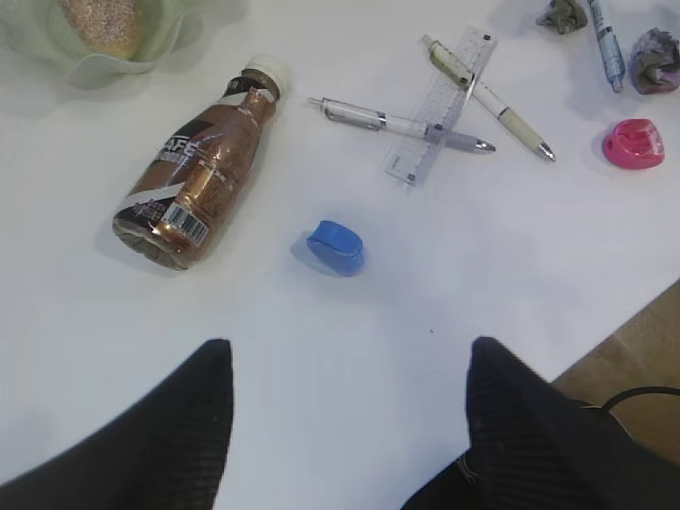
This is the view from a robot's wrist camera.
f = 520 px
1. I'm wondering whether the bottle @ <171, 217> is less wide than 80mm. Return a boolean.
True
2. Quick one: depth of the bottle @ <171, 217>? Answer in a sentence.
Relative to the camera, the bottle @ <171, 217> sits at a depth of 31.0cm.
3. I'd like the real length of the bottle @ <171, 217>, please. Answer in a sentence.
The actual length of the bottle @ <171, 217> is close to 16.7cm.
